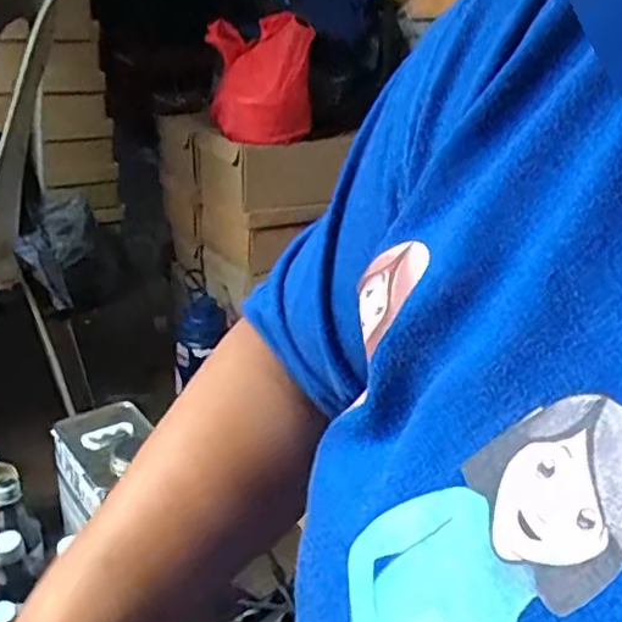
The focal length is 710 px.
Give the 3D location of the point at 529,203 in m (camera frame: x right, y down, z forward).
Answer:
(0.059, -0.029, 0.191)

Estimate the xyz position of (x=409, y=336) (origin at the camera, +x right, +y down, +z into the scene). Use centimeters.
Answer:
(2.8, 0.7, 20.2)

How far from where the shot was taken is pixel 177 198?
126.5 centimetres

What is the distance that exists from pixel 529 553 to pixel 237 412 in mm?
207

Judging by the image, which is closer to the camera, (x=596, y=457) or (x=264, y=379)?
(x=596, y=457)

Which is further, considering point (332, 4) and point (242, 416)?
point (332, 4)

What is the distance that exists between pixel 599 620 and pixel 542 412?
4.8 cm

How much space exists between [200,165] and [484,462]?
1068mm

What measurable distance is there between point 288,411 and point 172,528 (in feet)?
0.254

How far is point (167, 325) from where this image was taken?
1.847 metres

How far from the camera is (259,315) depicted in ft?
1.176

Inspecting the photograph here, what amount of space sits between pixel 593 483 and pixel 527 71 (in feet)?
0.374

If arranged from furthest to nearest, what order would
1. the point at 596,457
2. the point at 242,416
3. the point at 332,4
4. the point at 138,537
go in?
the point at 332,4
the point at 242,416
the point at 138,537
the point at 596,457

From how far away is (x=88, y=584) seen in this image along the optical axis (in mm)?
297

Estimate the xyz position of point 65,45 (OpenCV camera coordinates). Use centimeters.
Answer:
(-54.2, -58.5, 155.7)

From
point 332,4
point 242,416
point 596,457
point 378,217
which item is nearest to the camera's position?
point 596,457

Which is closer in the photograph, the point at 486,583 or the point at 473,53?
the point at 486,583

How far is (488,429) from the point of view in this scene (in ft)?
0.589

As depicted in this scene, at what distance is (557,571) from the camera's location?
15.3cm

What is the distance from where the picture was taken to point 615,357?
0.165 metres

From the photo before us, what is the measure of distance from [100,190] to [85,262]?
32.8 cm

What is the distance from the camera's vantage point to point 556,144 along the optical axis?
188 mm

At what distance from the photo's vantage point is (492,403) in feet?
0.596
